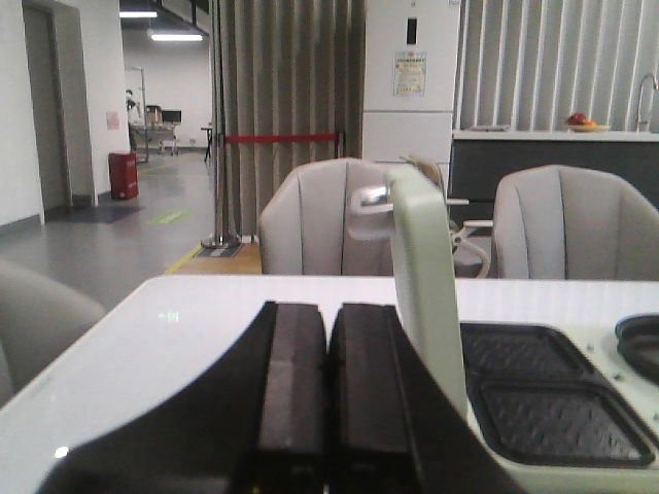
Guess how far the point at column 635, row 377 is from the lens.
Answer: The camera sees the point at column 635, row 377 at a depth of 0.471 m.
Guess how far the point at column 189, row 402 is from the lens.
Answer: The camera sees the point at column 189, row 402 at a depth of 0.077 m.
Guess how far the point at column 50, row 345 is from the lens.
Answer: The camera sees the point at column 50, row 345 at a depth of 0.706 m.
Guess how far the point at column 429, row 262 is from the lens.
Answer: The camera sees the point at column 429, row 262 at a depth of 0.329 m.
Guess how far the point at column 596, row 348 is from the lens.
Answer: The camera sees the point at column 596, row 348 at a depth of 0.528 m.
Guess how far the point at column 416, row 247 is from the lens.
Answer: The camera sees the point at column 416, row 247 at a depth of 0.330 m.
